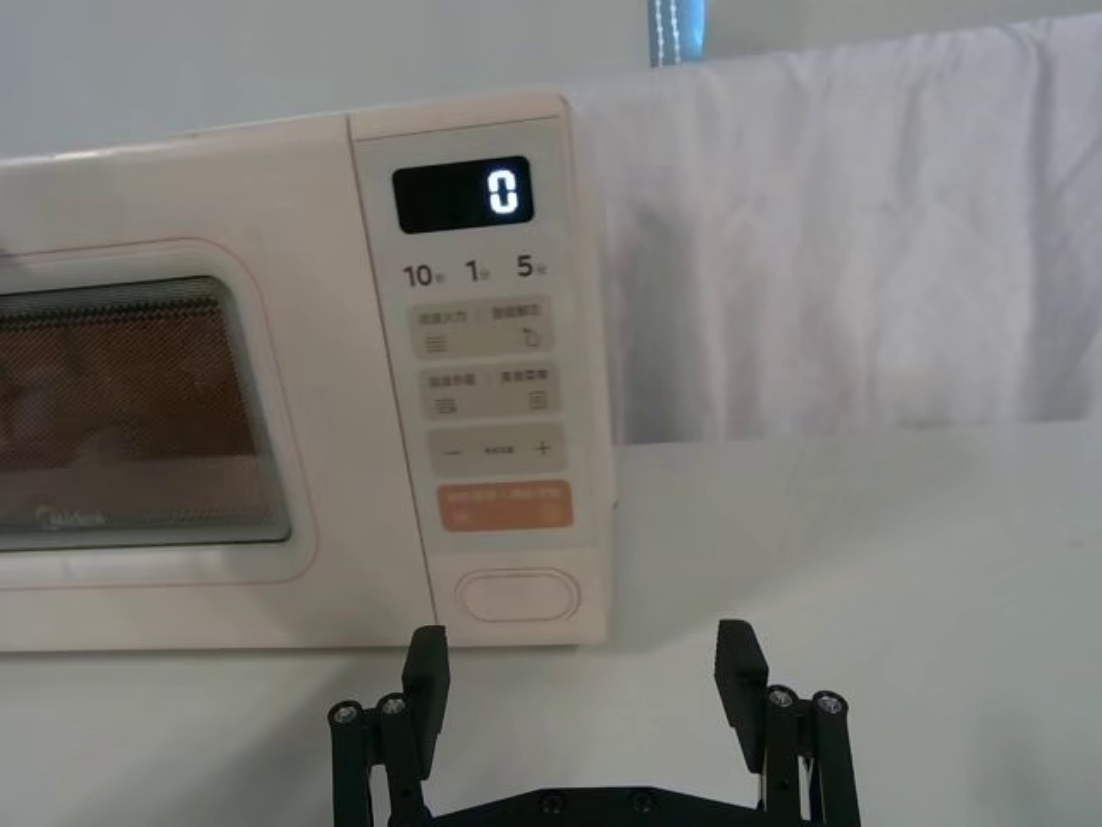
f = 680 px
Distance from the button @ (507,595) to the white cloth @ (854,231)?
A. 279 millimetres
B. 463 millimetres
B.
